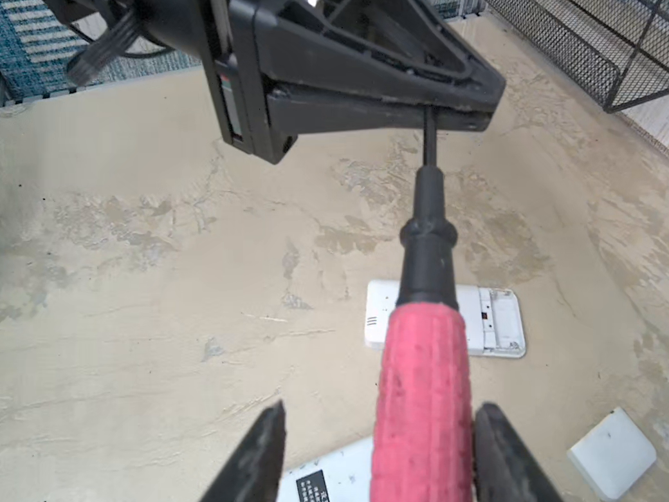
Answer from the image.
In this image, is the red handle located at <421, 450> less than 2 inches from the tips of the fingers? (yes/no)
yes
